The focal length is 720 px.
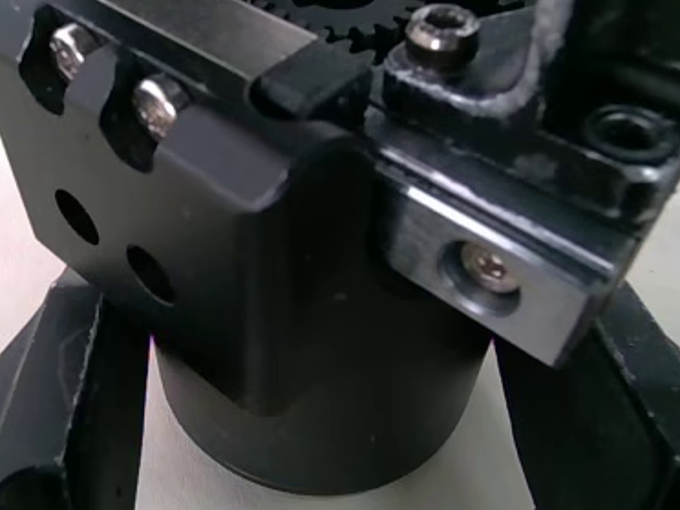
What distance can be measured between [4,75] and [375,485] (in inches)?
2.68

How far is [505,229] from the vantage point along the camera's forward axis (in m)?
0.053

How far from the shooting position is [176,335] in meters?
0.062

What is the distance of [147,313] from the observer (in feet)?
0.209

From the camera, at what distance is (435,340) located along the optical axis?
2.82 inches

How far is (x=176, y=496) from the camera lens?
9.4cm

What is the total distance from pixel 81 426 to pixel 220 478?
0.041 m

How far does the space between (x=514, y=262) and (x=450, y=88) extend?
0.046 feet

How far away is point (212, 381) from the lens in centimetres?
6.3

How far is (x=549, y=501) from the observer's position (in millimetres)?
78

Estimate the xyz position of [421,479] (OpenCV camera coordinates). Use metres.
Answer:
(0.011, 0.030, 0.099)

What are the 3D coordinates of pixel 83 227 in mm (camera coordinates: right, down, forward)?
(-24, -2, 63)

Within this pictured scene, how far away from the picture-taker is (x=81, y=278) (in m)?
0.071

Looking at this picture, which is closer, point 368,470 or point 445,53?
point 445,53

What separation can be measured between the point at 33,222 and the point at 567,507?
0.061 metres

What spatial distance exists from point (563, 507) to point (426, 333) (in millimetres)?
24

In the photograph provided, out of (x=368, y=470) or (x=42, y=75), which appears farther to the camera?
(x=368, y=470)

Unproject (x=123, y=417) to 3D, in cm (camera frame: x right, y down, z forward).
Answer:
(-2.2, 1.6, 7.0)

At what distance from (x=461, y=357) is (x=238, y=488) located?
0.037 metres

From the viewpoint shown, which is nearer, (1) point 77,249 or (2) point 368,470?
(1) point 77,249

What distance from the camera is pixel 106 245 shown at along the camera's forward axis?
61mm
